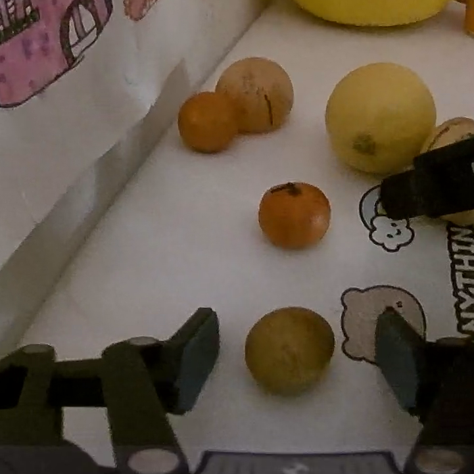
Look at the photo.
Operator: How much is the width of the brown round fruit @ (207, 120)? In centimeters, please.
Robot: 3.1
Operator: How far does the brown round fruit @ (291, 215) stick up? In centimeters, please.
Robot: 2.3
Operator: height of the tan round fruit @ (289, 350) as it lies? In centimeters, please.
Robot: 2.3
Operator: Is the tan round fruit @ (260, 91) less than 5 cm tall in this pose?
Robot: yes
